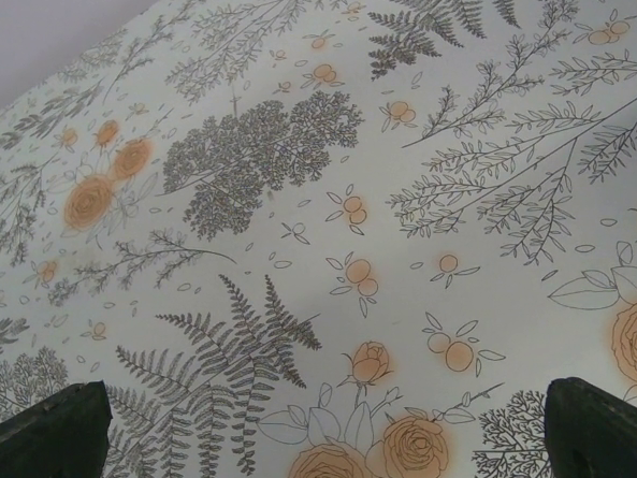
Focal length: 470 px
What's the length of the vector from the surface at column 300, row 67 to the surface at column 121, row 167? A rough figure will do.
Straight-line distance, the surface at column 300, row 67 to the surface at column 121, row 167: 0.14 metres.

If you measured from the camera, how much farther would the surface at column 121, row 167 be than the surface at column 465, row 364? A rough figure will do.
The depth gap between the surface at column 465, row 364 and the farther surface at column 121, row 167 is 0.12 metres.

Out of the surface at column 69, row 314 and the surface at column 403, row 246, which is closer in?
Between the surface at column 69, row 314 and the surface at column 403, row 246, the one more in the foreground is the surface at column 403, row 246.

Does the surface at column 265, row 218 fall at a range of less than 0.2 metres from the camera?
no

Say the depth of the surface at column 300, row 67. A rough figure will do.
The depth of the surface at column 300, row 67 is 0.29 metres.

